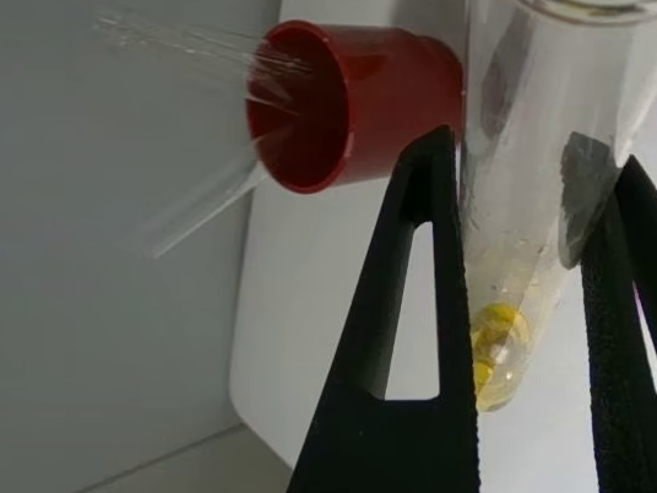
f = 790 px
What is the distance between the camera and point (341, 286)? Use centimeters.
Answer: Approx. 52.0 centimeters.
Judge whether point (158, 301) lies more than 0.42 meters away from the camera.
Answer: Yes.
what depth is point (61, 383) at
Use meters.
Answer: Approx. 0.556 meters.
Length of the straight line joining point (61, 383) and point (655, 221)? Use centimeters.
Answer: Approx. 51.2 centimeters.
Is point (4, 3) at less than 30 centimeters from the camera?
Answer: No.
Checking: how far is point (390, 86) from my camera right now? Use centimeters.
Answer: Approx. 36.7 centimeters.
